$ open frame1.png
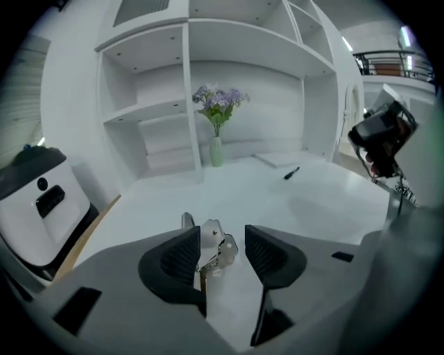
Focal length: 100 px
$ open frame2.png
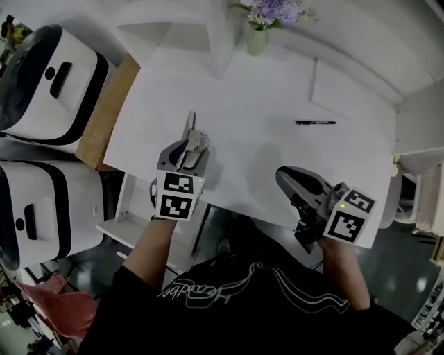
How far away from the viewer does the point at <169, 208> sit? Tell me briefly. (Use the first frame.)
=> I'd estimate 240 mm.
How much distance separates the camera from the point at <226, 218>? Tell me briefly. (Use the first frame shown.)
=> That's 209 mm.
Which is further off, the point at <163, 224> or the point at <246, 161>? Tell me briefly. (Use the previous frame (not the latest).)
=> The more distant is the point at <246, 161>.
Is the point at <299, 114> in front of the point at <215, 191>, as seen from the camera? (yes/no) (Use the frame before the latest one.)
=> No
